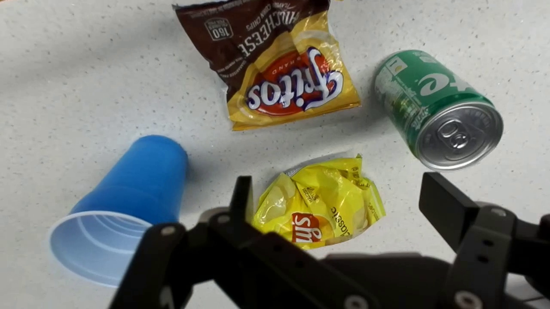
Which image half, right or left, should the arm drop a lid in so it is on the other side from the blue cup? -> right
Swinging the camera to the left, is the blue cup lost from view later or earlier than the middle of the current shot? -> later
